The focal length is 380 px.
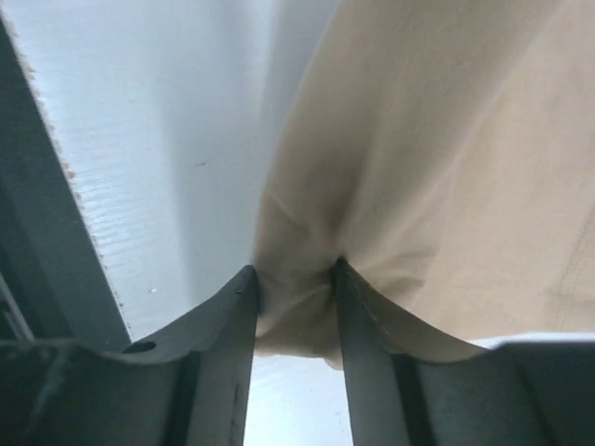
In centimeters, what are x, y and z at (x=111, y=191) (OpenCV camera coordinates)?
(-6.1, -1.0, 12.4)

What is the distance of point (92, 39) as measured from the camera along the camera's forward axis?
10.8cm

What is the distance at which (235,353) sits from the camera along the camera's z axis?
0.108m

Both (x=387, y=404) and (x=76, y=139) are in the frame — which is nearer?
(x=387, y=404)

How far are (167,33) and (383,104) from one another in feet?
0.238

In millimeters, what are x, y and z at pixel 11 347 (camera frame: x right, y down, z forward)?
(-26, 11, 34)

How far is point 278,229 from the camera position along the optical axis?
137 millimetres

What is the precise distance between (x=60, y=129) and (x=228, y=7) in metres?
0.062

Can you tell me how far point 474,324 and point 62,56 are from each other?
195 mm

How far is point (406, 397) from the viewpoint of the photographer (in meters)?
0.059

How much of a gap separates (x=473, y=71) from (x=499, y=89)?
0.015 meters

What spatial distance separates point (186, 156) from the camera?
4.99 inches

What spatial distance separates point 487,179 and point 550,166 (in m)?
0.035

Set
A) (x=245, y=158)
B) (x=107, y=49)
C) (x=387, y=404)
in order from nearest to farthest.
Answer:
(x=387, y=404), (x=107, y=49), (x=245, y=158)

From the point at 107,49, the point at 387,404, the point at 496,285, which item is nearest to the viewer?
the point at 387,404

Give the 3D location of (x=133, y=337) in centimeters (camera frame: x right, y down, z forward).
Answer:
(-6.2, 4.4, 14.4)

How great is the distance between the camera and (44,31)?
104 mm

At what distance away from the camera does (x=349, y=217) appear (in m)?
0.139

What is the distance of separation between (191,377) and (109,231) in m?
0.080

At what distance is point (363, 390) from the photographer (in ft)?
0.321

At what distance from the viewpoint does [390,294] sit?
0.157m

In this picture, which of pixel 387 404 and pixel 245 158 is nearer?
pixel 387 404

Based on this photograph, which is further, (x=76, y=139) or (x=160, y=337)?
(x=76, y=139)
